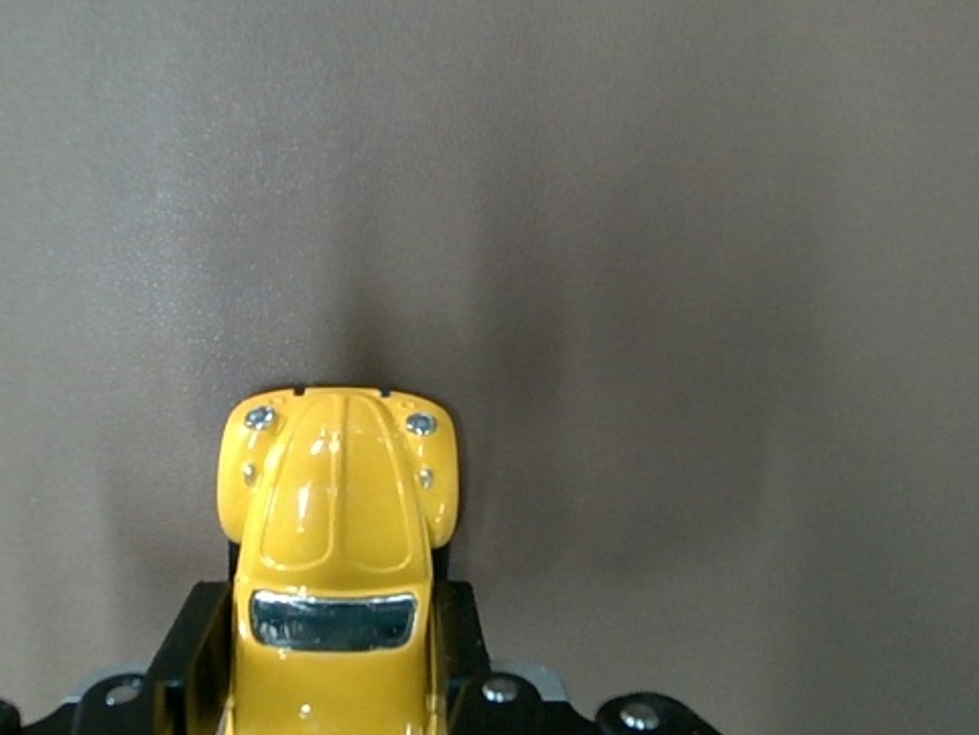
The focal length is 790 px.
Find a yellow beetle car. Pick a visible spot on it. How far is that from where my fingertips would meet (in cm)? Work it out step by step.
Where the fingertips would meet: at (330, 625), depth ≈ 16.4 cm
Yellow beetle car: at (340, 476), depth ≈ 14.1 cm
Forward = object depth - fingertip depth = 14.1 - 16.4 = -2.3 cm
Right of the fingertips ≈ 0.3 cm
Down from the fingertips ≈ -3.6 cm
Distance = √(forward² + right² + down²) = √((-2.3)² + 0.3² + (-3.6)²) = 4.3 cm
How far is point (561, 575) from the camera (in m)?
0.168
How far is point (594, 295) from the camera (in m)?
0.161
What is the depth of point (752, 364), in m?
0.162
